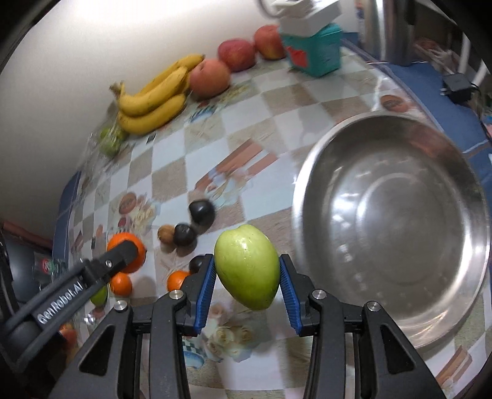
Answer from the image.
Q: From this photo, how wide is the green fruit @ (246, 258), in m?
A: Best guess: 0.037 meters.
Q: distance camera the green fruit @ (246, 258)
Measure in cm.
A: Maybe 9.8 centimeters.
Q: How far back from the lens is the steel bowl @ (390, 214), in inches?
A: The depth is 5.6 inches.
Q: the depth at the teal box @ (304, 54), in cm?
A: It's 19.3 centimeters away.
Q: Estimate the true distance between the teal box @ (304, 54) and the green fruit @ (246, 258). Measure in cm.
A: Straight line: 28.3 centimeters.
